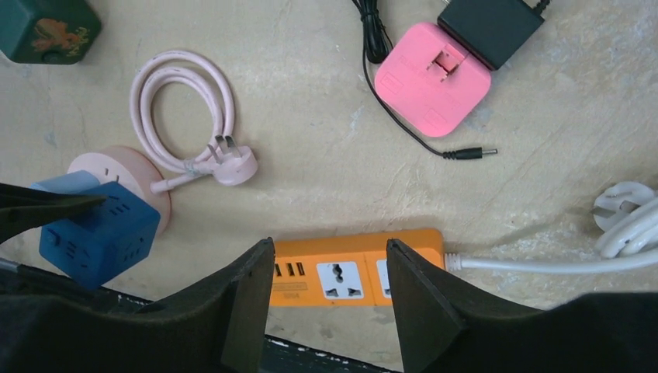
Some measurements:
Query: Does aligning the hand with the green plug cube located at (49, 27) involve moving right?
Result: nope
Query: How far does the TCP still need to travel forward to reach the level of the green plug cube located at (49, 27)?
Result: 0.189 meters along the approach axis.
